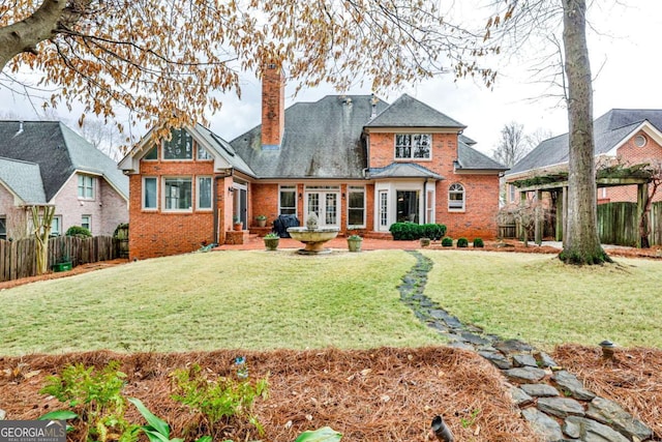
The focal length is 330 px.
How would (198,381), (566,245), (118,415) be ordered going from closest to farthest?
(118,415) → (198,381) → (566,245)

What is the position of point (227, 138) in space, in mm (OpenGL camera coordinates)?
(-7161, 5700, -22766)

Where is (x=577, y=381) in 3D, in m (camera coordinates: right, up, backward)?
(2.20, -1.43, -2.95)

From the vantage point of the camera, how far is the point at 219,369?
3102 millimetres

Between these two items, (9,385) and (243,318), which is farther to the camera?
(243,318)

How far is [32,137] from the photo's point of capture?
21500mm

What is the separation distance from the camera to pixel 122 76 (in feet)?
15.8

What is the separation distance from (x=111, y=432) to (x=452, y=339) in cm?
348

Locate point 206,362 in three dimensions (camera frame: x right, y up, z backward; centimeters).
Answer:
(-122, -139, -323)

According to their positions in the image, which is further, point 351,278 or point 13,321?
point 351,278

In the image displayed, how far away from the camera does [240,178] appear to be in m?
15.9

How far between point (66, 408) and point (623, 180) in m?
15.4

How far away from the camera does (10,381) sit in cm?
291

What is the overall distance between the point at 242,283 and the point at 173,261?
4.32 metres

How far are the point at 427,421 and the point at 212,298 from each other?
4.65 m

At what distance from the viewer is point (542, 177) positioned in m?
12.8

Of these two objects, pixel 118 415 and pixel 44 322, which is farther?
pixel 44 322

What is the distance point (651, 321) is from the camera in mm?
4535

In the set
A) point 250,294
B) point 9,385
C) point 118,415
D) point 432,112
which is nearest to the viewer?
point 118,415

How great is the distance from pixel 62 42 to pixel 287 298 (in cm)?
519

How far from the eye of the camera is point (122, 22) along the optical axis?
4730mm

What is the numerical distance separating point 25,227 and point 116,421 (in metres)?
20.2

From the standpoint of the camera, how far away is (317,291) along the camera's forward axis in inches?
250
